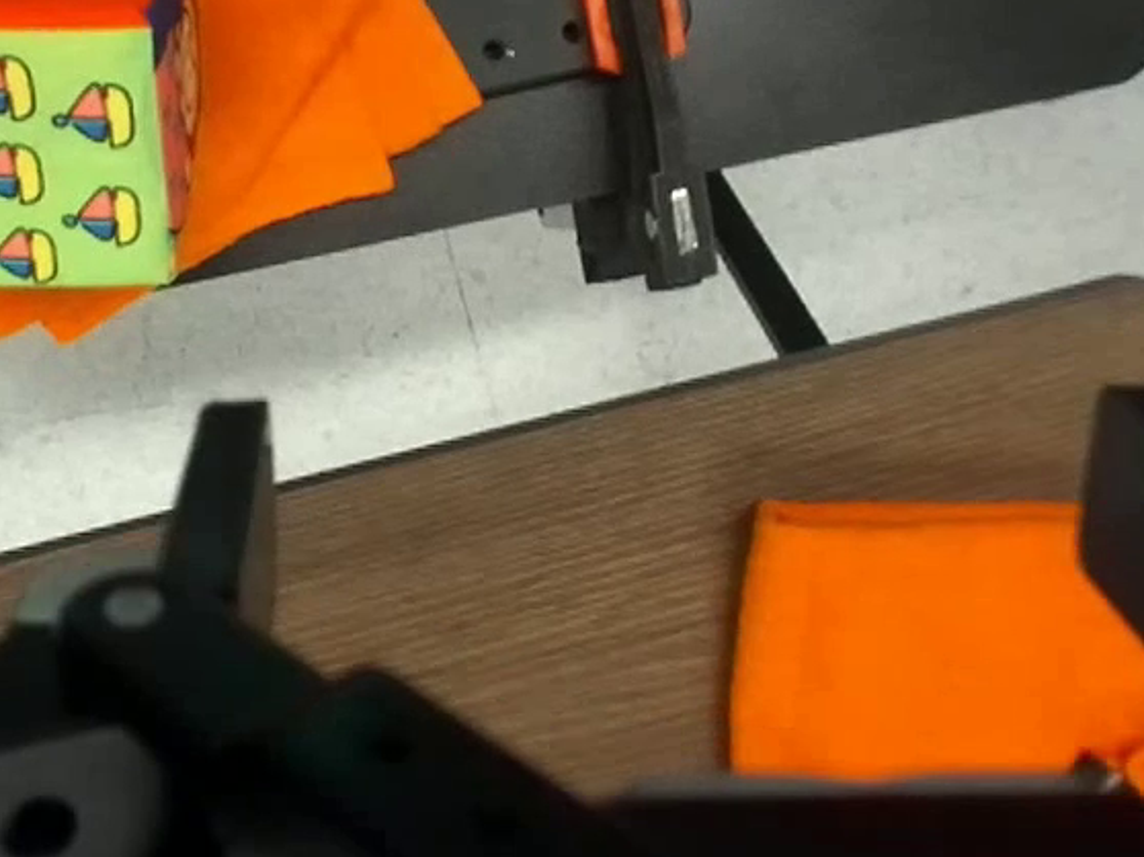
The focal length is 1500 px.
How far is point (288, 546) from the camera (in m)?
0.493
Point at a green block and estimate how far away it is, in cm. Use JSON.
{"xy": [3, 136], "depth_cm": 35.8}
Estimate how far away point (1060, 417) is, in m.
0.501
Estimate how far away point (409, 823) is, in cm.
8.4
